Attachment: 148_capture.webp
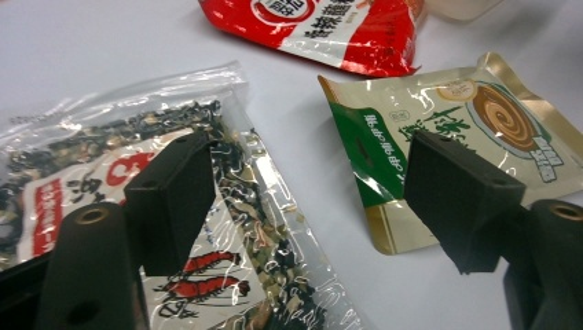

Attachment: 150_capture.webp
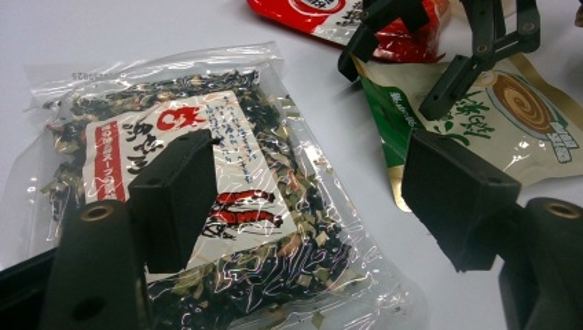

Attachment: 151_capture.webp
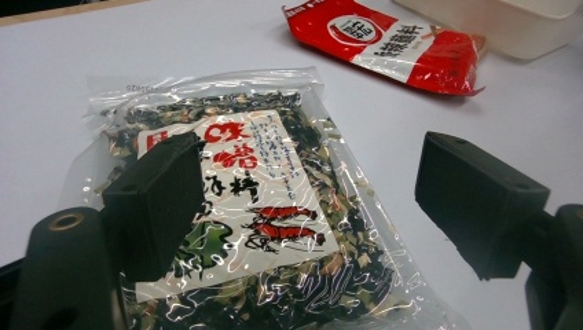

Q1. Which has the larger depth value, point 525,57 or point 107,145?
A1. It would be point 525,57.

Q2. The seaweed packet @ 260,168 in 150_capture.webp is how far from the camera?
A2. The depth is 18.1 centimeters.

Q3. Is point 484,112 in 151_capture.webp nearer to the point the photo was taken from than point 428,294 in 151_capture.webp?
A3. no

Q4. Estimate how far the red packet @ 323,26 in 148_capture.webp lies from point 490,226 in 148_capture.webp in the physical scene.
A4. The distance is about 25.9 centimeters.

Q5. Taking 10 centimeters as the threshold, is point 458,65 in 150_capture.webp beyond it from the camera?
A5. yes

